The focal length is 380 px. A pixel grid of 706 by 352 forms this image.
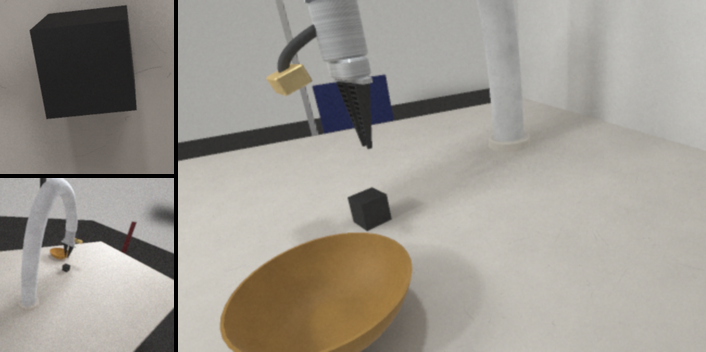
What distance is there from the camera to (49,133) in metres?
0.239

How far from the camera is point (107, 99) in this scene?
0.591 feet

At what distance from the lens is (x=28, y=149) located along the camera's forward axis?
24.4 centimetres

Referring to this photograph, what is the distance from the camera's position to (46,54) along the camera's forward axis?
17.5cm

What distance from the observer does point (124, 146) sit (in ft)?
0.778

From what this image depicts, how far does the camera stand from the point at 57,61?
17.6 centimetres
